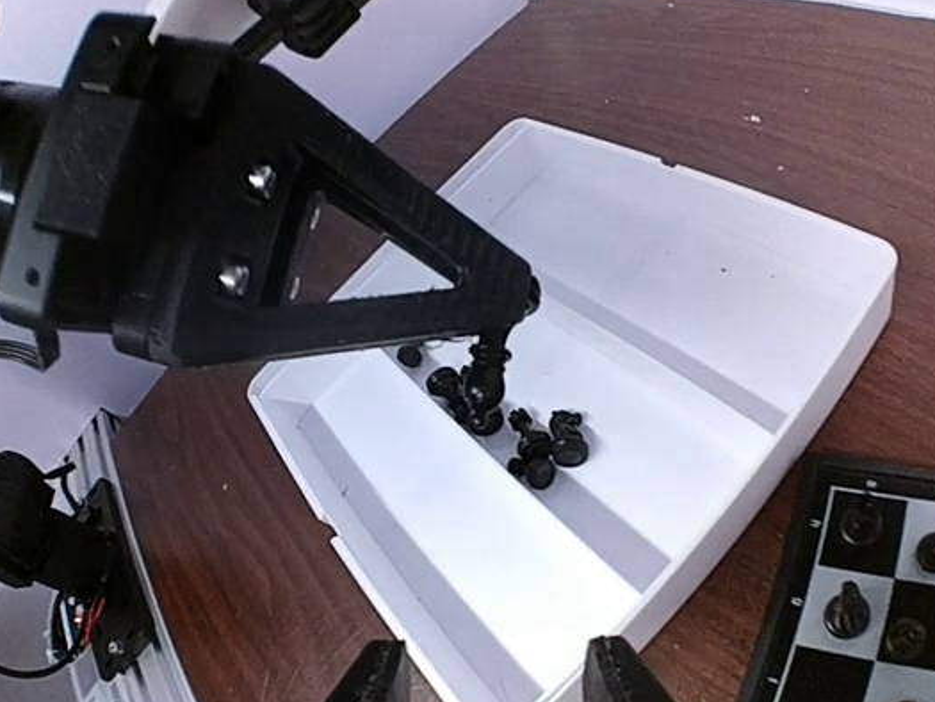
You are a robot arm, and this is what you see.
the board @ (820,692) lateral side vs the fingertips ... Right.
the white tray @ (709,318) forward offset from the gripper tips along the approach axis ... 8.4 inches.
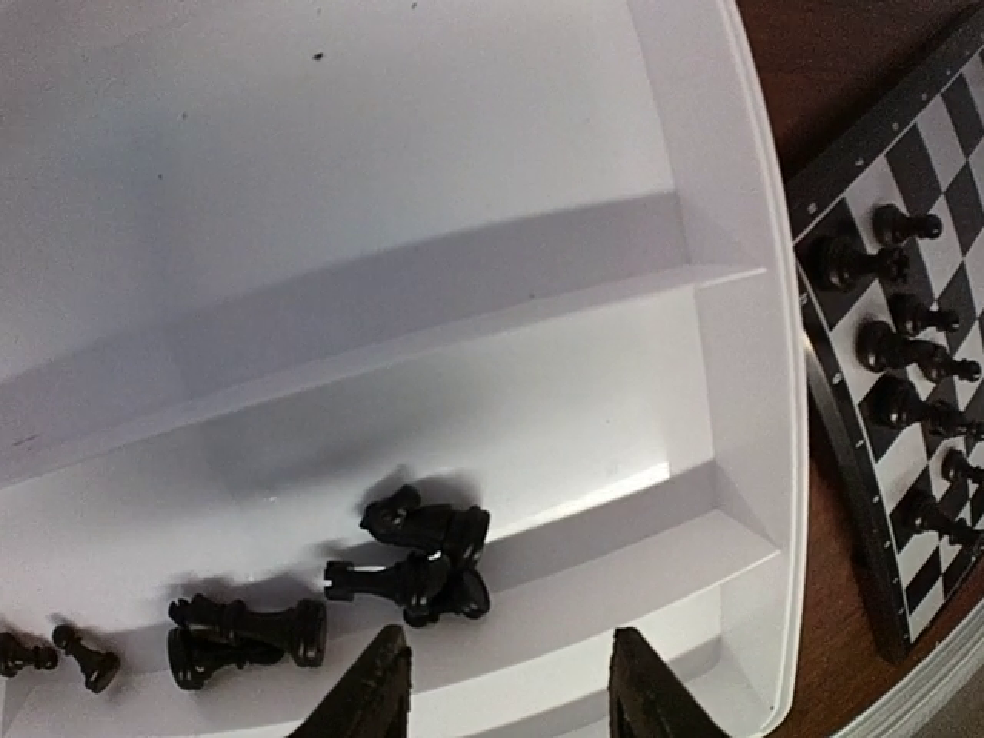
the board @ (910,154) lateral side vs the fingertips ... Right.
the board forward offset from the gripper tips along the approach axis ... 3.9 inches.
